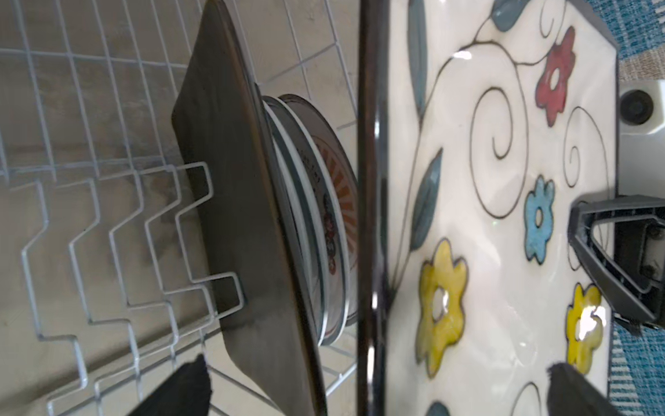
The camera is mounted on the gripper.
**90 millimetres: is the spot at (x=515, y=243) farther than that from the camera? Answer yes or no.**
yes

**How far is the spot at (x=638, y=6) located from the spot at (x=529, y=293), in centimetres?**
64.8 centimetres

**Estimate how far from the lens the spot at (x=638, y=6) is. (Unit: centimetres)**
53.6 centimetres

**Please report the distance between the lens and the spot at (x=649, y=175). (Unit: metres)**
0.228 metres

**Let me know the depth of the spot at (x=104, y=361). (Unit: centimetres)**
31.7 centimetres

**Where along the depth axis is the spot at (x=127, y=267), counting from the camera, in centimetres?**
33.9 centimetres

